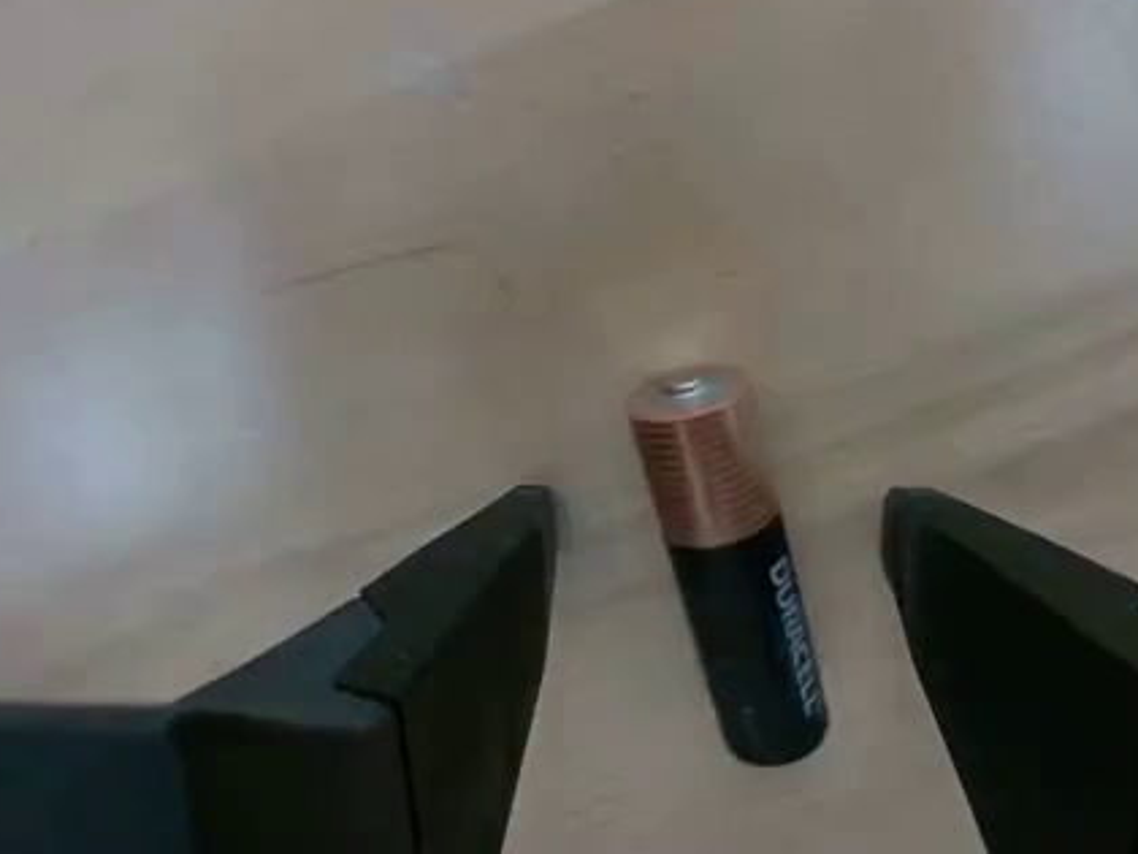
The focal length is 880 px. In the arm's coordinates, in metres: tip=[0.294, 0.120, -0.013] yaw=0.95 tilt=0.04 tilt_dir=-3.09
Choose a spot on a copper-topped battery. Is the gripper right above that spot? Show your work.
Copper-topped battery: pixel (730, 567)
Spot straight below the gripper: (736, 526)
Error right in the image ≈ -0.001 m
Error up in the image ≈ 0.000 m
Image right, in the arm's axes = (cos(yaw), sin(yaw)) = (cos(0.95), sin(0.95)) = (0.582, 0.813)
Image up, in the arm's axes = (-sin(yaw), cos(yaw)) = (-0.813, 0.582)
Move = error right × image right + error up × image up = -0.001 × (0.582, 0.813) + 0.000 × (-0.813, 0.582) = (-0.001, -0.001) m
Goal = tip + move = (0.294, 0.120) + (-0.001, -0.001) = (0.293, 0.119) m
Length of the move = √((-0.001)² + (-0.001)²) = 0.001 m
Lined up (within 0.02 m)? 0.001 < 0.02, so yes
